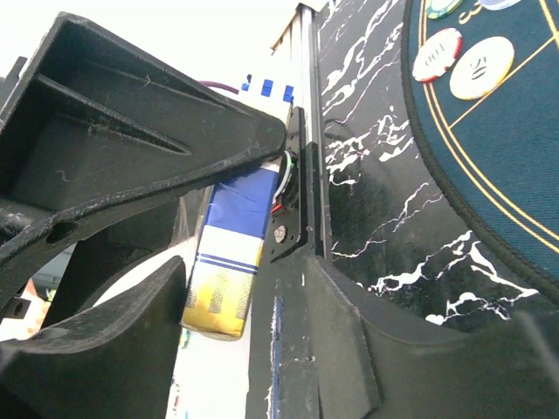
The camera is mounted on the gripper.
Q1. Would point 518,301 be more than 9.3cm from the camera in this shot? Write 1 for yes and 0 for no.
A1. 1

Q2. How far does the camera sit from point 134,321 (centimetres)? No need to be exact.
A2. 8

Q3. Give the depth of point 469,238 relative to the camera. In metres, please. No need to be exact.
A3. 0.23

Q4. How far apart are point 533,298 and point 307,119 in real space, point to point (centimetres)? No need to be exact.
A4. 33

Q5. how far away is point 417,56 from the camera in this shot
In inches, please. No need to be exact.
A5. 12

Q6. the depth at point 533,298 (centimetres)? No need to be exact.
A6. 19

